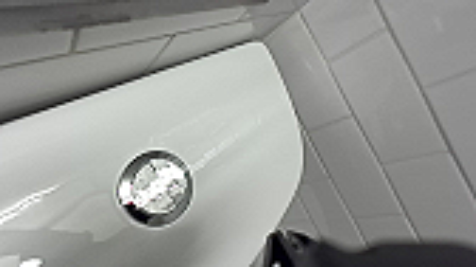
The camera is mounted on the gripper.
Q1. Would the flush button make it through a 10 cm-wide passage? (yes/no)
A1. Yes.

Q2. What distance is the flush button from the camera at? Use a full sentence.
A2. The camera is separated from the flush button by 19.9 cm.

